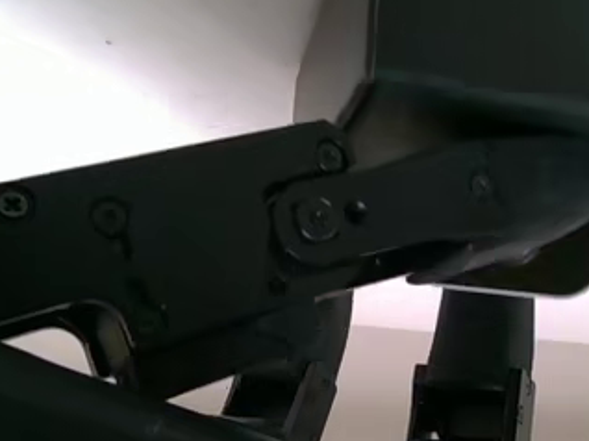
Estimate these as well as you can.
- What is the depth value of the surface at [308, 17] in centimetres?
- 15.6 cm
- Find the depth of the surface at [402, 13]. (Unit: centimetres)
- 9.7 cm
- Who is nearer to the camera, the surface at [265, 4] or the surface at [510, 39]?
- the surface at [510, 39]
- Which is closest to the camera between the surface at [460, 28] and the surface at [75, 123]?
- the surface at [460, 28]
